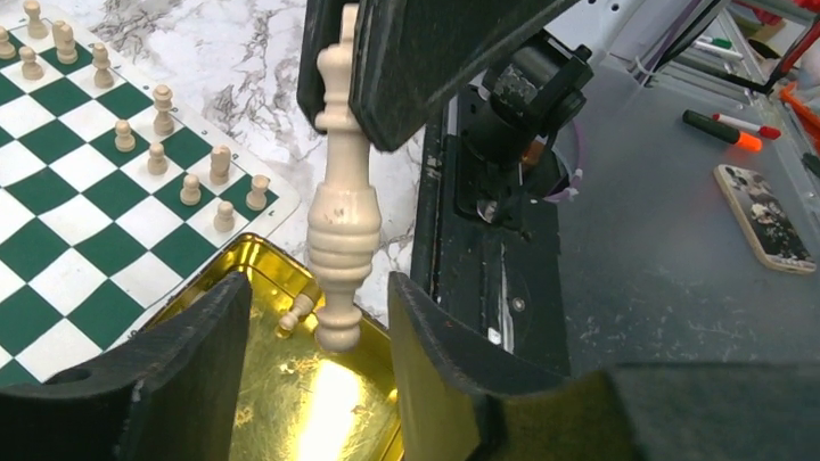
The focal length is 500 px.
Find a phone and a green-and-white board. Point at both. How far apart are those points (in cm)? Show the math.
Phone: pixel (765, 215), depth ≈ 60.3 cm
Green-and-white board: pixel (3, 227), depth ≈ 35.2 cm
Gap across the image ≈ 76.7 cm
Depth gap = 60.3 - 35.2 = 25.1 cm
Total distance = √(gap across the image² + depth gap²) = √(76.7² + 25.1²) = 80.7 cm
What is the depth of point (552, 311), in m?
0.443
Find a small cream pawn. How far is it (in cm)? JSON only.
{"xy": [295, 313], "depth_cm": 35.9}
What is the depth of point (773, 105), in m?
0.799
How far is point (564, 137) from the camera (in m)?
0.594
